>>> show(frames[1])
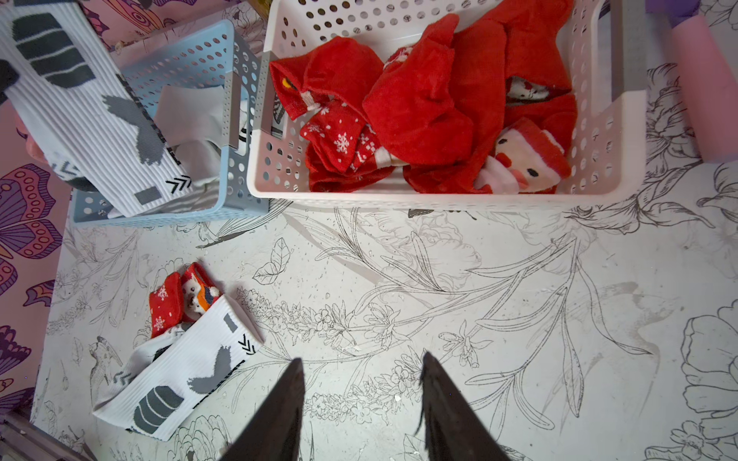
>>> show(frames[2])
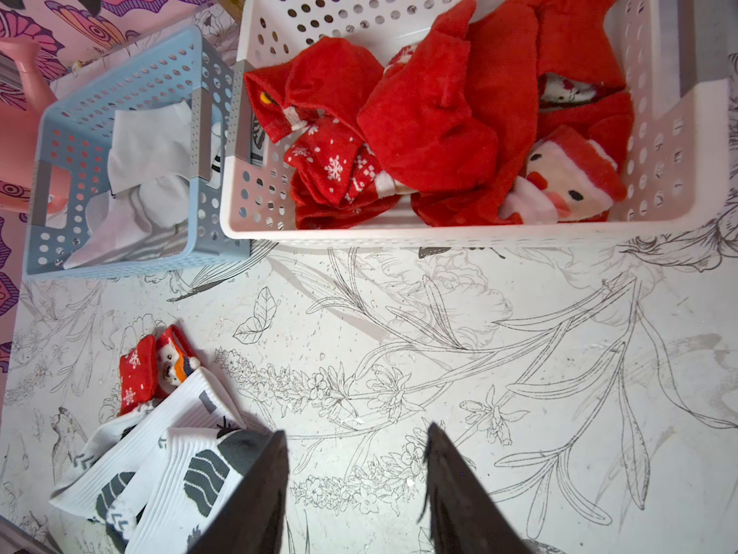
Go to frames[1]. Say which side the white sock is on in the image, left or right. left
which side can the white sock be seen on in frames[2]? left
